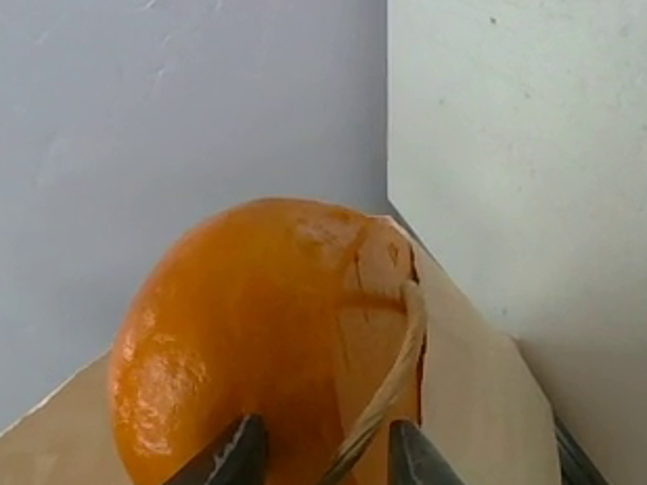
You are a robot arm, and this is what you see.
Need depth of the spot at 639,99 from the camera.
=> Approximately 369 mm.
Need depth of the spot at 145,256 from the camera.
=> Approximately 854 mm.
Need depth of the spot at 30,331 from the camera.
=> Approximately 860 mm.
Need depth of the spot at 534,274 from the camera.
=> Approximately 500 mm.
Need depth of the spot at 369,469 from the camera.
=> Approximately 166 mm.
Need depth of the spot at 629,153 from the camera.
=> Approximately 380 mm.
